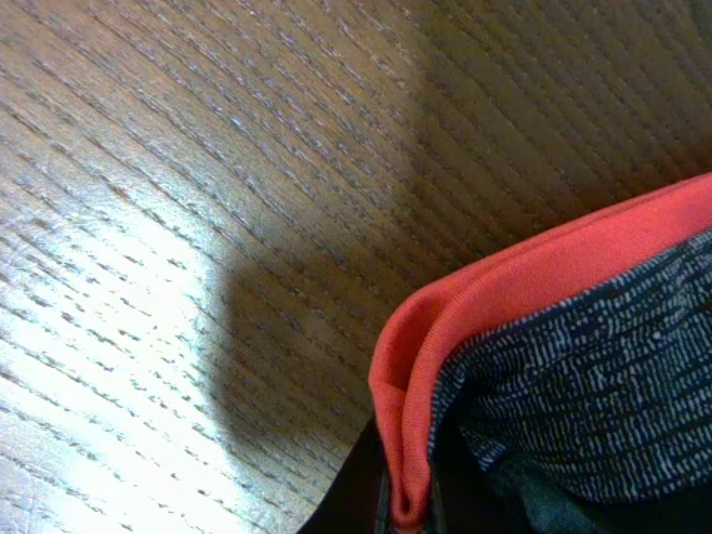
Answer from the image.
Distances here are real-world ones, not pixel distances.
**Question:** Length of the straight line joining the point at (313, 462) and the point at (705, 344)?
**Answer:** 82 millimetres

**Question:** If you stretched a string from the point at (694, 172) straight to the point at (601, 116), how long would it be?
**Answer:** 24 millimetres

**Question:** Give the 3D distance separating the point at (83, 155) and the point at (68, 77).
**Answer:** 12 millimetres

**Question:** Give me the depth of the point at (83, 155).
**Answer:** 82 millimetres

**Question:** Depth to the point at (505, 487), please.
**Answer:** 94 millimetres

